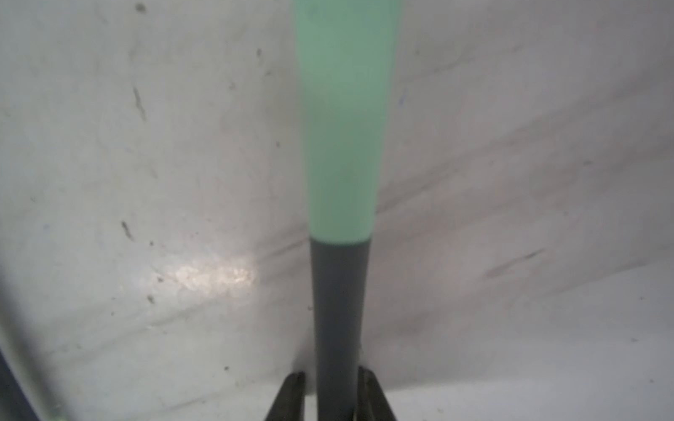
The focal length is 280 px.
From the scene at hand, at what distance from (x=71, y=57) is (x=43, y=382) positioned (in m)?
0.100

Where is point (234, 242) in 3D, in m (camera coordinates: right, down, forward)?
(-0.028, 0.008, 0.075)

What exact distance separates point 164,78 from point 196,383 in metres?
0.087

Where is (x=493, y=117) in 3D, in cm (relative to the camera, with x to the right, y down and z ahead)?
(3.5, -1.9, 6.6)

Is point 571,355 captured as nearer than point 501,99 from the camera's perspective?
No

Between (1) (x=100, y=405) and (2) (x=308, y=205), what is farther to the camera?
(1) (x=100, y=405)

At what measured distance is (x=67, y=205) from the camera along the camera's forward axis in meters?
0.070

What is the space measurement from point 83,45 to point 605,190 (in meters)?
0.123

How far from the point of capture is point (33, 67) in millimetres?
61

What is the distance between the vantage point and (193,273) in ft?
0.254

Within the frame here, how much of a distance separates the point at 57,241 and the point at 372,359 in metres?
0.095

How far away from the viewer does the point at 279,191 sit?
0.071 metres

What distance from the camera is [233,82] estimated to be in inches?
2.47

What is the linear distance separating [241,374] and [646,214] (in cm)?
12.2

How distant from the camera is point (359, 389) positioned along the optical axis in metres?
0.083

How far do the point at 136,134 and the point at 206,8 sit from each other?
0.031 m

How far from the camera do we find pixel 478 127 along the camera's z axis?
6.7 cm

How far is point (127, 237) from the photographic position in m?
0.074

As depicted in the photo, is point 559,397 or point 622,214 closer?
point 622,214

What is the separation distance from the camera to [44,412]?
0.094 metres

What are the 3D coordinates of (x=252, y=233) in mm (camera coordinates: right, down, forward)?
(-22, 6, 74)
